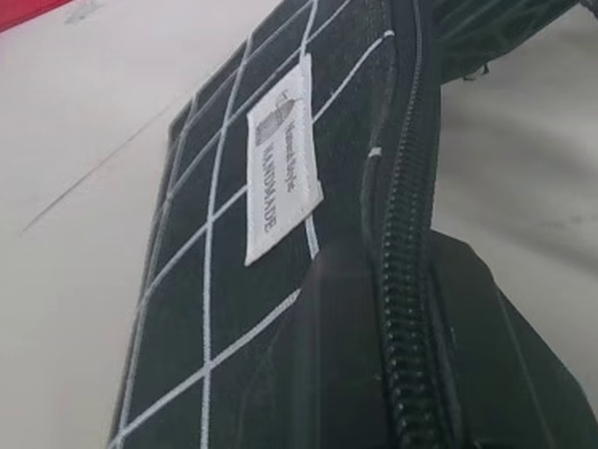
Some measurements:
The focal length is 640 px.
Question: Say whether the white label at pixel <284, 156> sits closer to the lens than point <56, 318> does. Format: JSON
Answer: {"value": true}

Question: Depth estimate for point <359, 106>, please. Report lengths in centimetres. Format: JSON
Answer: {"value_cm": 12.5}

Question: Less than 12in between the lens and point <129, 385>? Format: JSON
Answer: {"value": true}

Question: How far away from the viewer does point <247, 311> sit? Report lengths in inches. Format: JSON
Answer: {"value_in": 4.9}

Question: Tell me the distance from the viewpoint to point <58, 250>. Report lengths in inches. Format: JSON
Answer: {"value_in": 9.2}

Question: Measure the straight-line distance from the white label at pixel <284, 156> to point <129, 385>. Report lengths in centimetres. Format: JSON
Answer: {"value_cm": 6.3}

